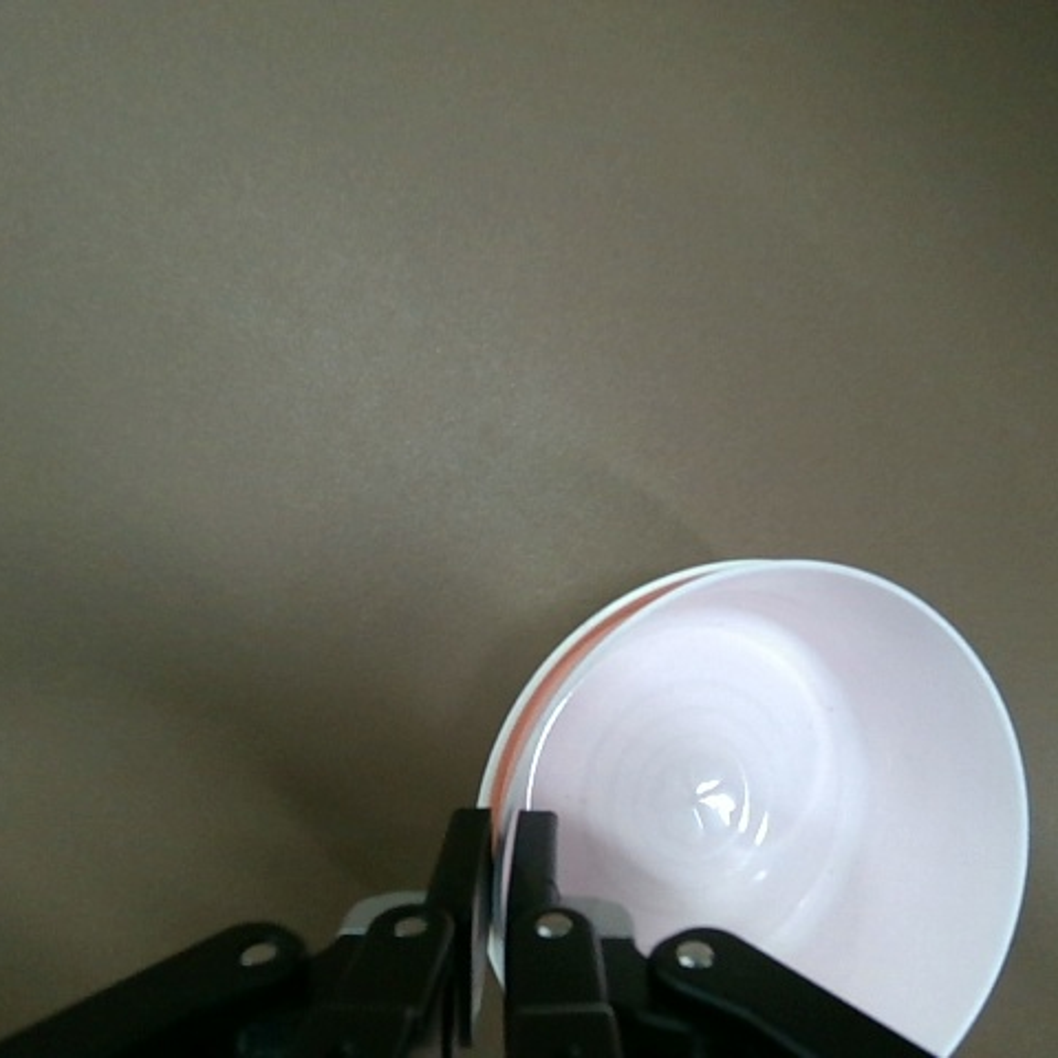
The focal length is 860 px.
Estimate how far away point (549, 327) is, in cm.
21.2
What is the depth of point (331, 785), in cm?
20.4
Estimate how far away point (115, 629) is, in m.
0.20
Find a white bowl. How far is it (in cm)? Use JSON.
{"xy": [768, 748], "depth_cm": 19.8}
